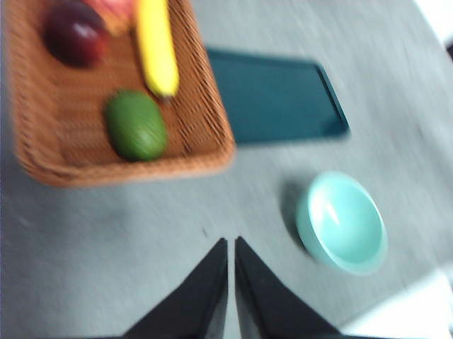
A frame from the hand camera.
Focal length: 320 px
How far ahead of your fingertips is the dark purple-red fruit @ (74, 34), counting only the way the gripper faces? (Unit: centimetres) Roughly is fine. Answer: 24 cm.
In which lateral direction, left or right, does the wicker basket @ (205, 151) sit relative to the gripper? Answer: Left.
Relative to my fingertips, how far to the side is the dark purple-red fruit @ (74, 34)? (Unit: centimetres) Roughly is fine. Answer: Left by 16 cm.
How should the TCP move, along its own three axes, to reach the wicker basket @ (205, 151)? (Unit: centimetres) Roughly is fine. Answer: Left by 3 cm, then down by 4 cm, then forward by 24 cm.
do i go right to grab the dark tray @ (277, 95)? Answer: Yes.
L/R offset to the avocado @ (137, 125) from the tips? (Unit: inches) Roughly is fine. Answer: Left by 4 in.
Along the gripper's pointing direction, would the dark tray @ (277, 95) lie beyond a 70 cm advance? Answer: No.
